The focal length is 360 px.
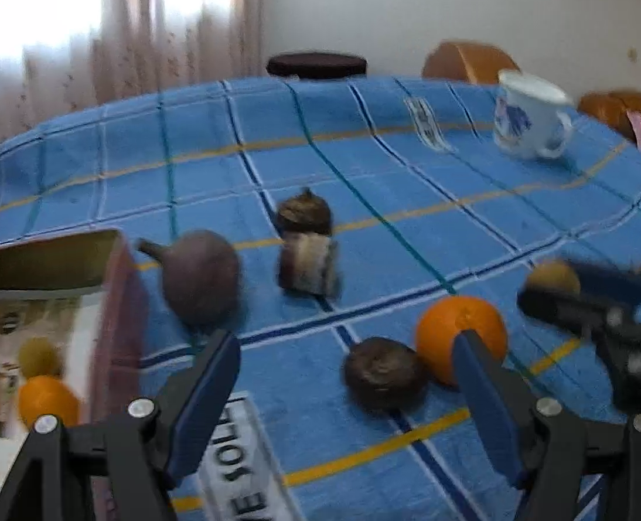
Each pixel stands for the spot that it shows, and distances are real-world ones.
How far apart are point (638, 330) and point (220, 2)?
2238 millimetres

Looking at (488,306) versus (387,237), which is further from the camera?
(387,237)

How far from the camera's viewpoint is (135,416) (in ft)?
0.233

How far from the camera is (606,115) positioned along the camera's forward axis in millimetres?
1704

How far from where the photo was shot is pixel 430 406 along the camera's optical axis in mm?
156

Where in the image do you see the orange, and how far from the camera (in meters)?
[440, 335], 0.155 meters

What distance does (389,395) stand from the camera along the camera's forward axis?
5.70 inches

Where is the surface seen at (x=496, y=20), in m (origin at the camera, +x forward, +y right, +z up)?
(1.816, 1.180, 1.634)

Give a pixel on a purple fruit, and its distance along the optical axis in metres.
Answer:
(201, 276), 0.171 metres

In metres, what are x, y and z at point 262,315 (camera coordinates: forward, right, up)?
(0.201, -0.033, -0.031)

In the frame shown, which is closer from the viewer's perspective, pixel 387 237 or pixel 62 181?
pixel 387 237

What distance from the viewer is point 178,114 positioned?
353mm

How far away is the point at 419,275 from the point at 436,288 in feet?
0.048

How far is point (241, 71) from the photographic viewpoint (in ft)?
6.664

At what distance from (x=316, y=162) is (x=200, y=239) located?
0.653 feet

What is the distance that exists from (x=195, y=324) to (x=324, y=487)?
112 mm

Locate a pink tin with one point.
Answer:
[121,293]

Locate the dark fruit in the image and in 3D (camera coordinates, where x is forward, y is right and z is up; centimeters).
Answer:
(385, 374), at (14.9, 2.8, -5.0)

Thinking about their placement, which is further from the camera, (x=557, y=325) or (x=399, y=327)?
(x=399, y=327)

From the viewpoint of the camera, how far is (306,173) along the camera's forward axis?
1.092 ft

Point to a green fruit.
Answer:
(39,356)

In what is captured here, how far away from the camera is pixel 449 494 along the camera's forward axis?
12.0 cm
